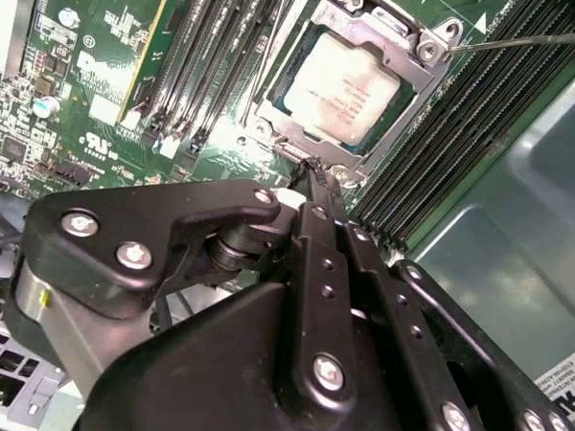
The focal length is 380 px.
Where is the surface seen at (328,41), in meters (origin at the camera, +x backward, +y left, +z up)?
(-0.165, -0.018, 0.076)

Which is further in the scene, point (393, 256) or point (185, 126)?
point (393, 256)

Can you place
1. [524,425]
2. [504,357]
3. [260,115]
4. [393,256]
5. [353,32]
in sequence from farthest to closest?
[393,256] > [260,115] > [353,32] > [504,357] > [524,425]

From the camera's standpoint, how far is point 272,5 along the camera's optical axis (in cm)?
16.3

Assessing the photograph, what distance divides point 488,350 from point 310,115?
0.12 m

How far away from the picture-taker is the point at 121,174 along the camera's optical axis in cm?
20.7

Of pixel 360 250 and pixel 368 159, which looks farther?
pixel 368 159

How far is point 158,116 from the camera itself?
0.594 ft

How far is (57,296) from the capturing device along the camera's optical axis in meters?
0.07

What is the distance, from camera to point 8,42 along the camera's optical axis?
16.5 cm

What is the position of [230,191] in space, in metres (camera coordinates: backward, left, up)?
(-0.111, 0.017, 0.007)

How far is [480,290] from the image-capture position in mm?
172

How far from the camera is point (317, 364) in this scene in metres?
0.07

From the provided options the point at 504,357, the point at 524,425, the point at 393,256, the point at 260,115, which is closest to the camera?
the point at 524,425

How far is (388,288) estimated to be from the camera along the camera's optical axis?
100 mm

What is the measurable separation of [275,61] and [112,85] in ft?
0.26

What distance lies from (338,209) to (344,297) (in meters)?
0.06

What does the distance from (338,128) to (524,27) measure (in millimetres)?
92

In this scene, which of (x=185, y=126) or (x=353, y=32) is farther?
(x=185, y=126)

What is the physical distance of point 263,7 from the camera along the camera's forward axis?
16.3 cm

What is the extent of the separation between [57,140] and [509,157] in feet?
0.77

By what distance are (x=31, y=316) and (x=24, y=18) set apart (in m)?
0.15

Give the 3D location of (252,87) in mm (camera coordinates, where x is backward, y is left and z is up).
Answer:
(-181, 17, 61)
